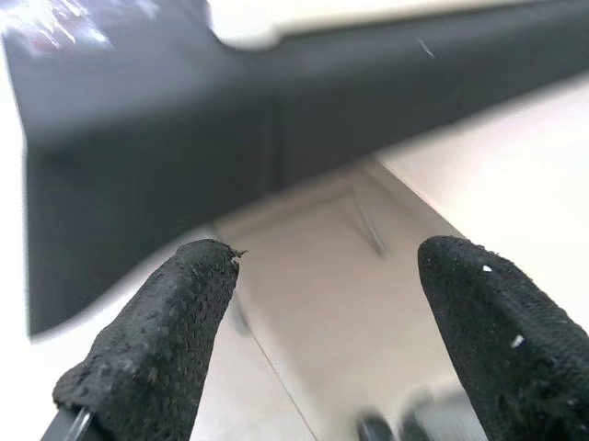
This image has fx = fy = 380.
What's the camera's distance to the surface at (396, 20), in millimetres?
326mm
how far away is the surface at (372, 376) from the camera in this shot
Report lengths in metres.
0.836m
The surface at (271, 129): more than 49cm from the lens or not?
No
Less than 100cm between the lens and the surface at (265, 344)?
Yes
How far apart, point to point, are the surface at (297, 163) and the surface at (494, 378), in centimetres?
26.1cm
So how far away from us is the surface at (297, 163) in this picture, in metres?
0.316m
